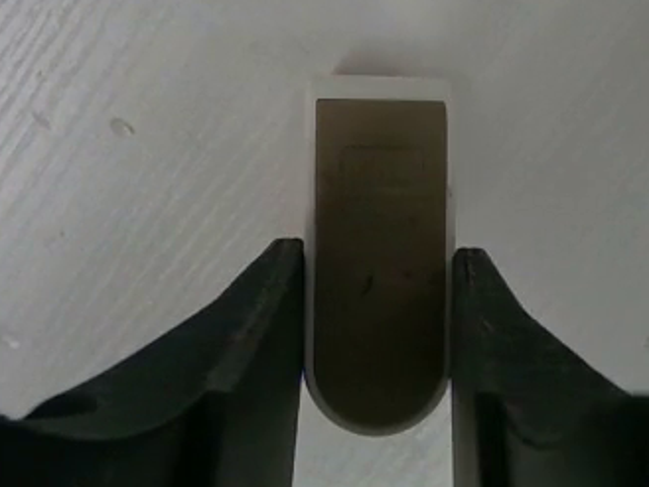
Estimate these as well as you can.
In terms of distance to the camera, which is greater: the spot at pixel (279, 448) or the spot at pixel (285, 135)?
1: the spot at pixel (279, 448)
2: the spot at pixel (285, 135)
2
In terms of distance to the camera, which is greater: the spot at pixel (214, 115) or the spot at pixel (288, 253)?
1: the spot at pixel (214, 115)
2: the spot at pixel (288, 253)
1
distance camera the spot at pixel (553, 34)
1: 0.46 m
2: 0.09 m
3: 0.16 m
4: 0.27 m
3
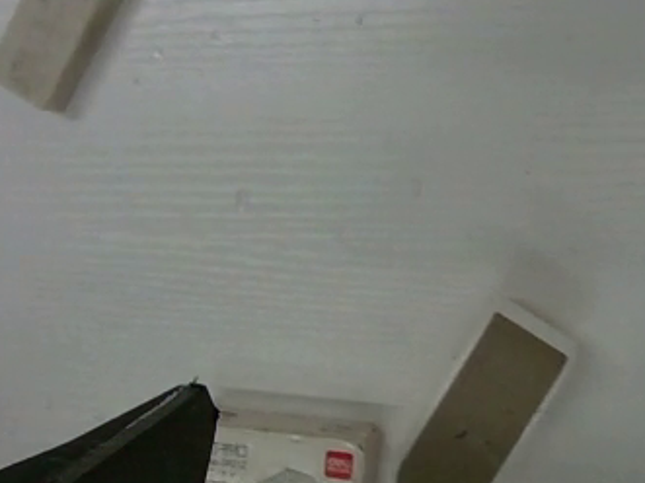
distance camera the spot at pixel (318, 310)
1: 0.24 m
2: 0.49 m
3: 1.00 m
1
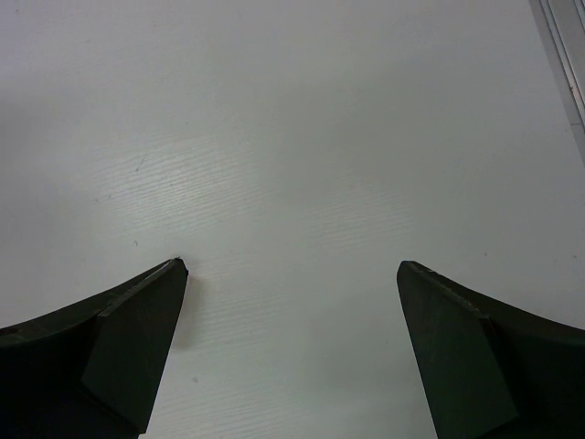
distance camera the spot at pixel (539, 293)
1: 0.30 m
2: 0.49 m
1
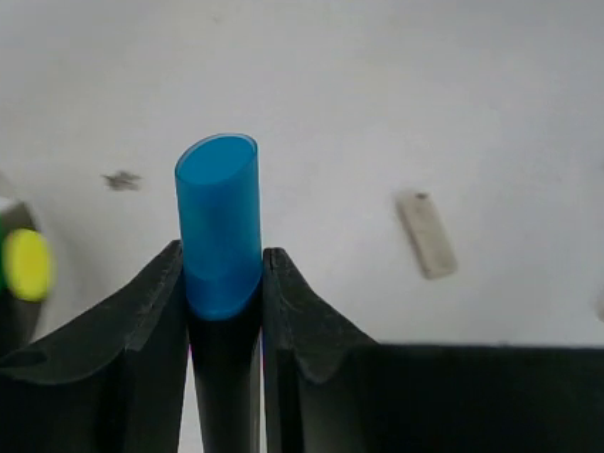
distance camera the spot at pixel (304, 318)
1: 0.05 m
2: 0.09 m
2
